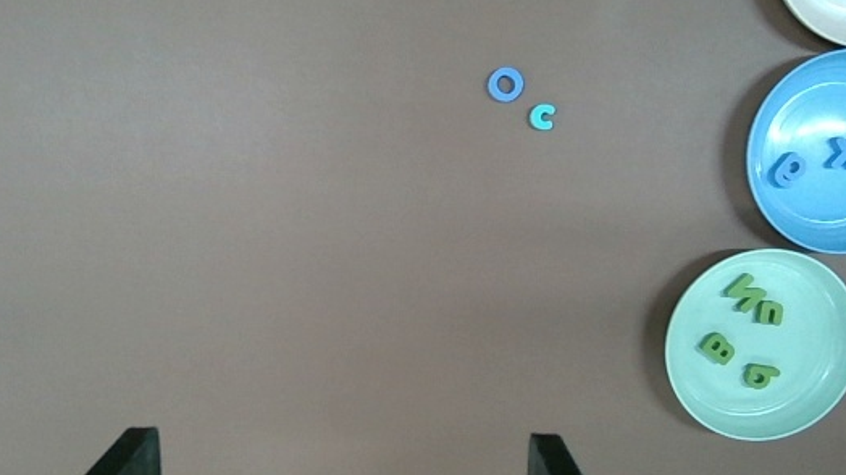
The green plate is approximately 199 millimeters in width.
